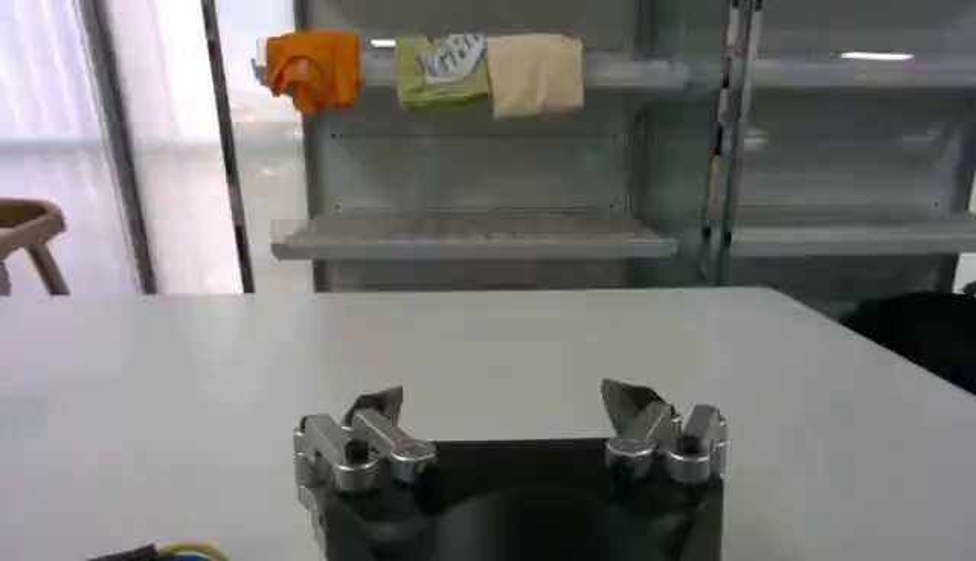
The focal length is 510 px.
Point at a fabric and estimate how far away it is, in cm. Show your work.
Position in the image: (537, 58)
Edges: (491, 78), (582, 70)
Size in the image = sqrt((582 - 491)^2 + (78 - 70)^2) = 91 px
True size: about 18.6 cm
Depth = focal length * true size / size in the image = 510 * 18.6 / 91 = 104.2 cm
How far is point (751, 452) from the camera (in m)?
0.30
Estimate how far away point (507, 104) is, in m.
1.02
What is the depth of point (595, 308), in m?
0.54
